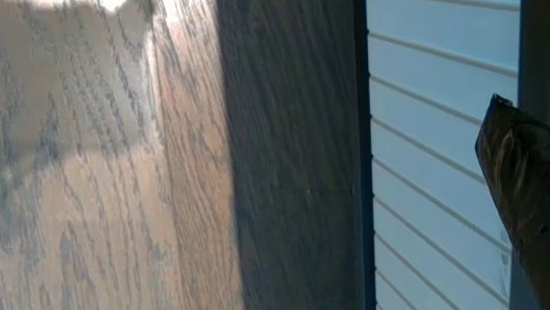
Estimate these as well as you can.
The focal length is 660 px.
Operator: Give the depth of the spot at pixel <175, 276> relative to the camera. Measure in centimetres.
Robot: 47.6
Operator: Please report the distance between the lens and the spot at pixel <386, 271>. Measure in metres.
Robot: 0.359
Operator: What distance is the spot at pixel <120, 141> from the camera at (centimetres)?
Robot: 43.8
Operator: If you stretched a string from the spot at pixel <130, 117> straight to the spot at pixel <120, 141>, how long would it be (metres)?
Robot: 0.018
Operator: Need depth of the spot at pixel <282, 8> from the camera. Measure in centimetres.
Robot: 44.9
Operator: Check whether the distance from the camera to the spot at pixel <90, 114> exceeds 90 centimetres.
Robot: No
